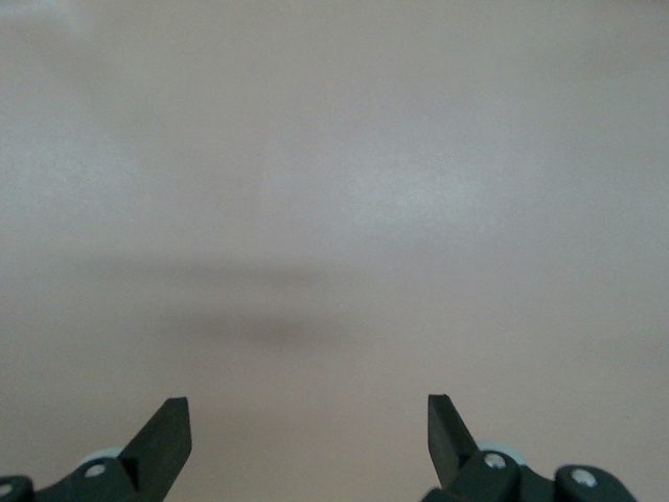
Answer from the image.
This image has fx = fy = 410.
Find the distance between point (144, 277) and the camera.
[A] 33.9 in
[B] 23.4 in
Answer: B
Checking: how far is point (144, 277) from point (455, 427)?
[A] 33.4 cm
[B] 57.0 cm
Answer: B
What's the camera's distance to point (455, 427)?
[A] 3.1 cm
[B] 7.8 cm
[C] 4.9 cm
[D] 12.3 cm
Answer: D
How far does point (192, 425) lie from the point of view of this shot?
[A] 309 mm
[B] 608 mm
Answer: B
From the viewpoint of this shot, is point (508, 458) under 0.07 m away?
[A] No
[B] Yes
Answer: A
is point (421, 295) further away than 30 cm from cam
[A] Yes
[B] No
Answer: A
